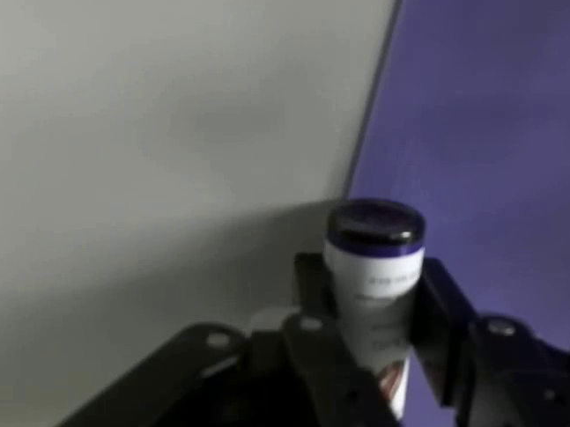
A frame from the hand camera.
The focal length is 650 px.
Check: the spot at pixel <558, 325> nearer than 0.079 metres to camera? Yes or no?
No.
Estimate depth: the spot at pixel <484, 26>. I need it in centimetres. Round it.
15 centimetres.
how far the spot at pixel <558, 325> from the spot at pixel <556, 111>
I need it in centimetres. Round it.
7 centimetres.
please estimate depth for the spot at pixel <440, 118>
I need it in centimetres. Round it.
16 centimetres.
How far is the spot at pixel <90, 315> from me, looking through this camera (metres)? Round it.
0.20 metres.
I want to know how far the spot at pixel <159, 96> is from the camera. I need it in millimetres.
159 millimetres.
